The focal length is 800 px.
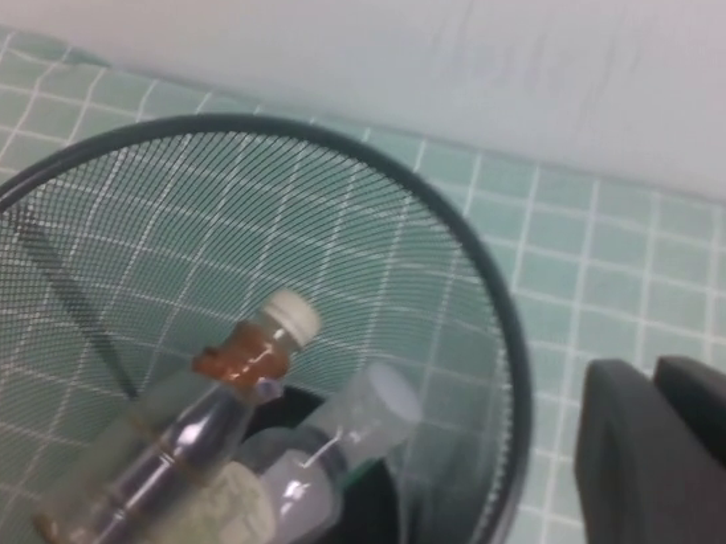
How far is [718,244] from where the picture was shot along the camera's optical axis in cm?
64.1

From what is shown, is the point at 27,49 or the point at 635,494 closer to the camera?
the point at 635,494

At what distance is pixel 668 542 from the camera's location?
72mm

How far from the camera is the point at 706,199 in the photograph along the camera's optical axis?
0.645 metres

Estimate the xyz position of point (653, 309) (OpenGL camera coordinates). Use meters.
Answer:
(0.217, -0.028, -0.611)

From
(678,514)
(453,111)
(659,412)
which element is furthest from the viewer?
(453,111)

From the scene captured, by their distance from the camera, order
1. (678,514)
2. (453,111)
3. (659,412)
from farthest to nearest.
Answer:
(453,111), (659,412), (678,514)

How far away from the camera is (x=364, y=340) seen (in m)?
0.574

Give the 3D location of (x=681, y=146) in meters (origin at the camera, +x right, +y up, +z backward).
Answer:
(0.231, 0.092, -0.596)

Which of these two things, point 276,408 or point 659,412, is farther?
point 276,408

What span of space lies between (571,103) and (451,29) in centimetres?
10.8

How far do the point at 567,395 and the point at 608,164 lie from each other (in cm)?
18.5

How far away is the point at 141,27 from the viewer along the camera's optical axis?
0.607 meters

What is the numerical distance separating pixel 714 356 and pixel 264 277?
1.093ft

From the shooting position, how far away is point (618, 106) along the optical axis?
0.576m

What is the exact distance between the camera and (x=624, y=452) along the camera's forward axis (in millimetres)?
90

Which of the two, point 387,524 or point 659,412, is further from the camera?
point 387,524

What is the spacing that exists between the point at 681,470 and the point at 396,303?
48.4 centimetres

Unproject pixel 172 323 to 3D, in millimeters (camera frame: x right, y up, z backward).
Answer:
(-141, -38, -595)

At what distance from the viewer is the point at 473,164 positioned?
2.230 ft

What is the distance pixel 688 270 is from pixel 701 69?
0.547 ft

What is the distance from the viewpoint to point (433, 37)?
55.3 centimetres

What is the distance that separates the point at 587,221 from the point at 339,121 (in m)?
0.215
